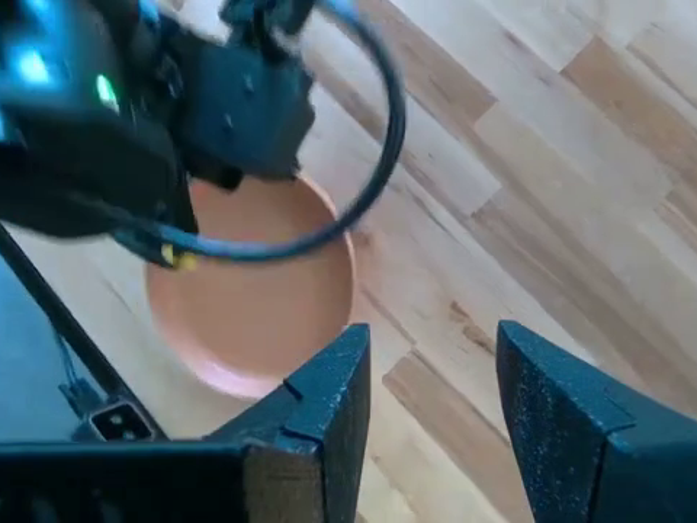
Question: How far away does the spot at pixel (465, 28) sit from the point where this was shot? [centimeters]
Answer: 36.4

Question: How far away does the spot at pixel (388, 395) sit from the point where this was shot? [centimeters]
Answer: 37.7

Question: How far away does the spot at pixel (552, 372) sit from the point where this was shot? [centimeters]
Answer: 7.4

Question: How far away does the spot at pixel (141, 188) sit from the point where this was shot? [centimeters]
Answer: 18.0

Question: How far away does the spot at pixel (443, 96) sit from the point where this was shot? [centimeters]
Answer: 36.8

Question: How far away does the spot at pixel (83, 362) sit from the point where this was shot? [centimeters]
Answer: 46.4

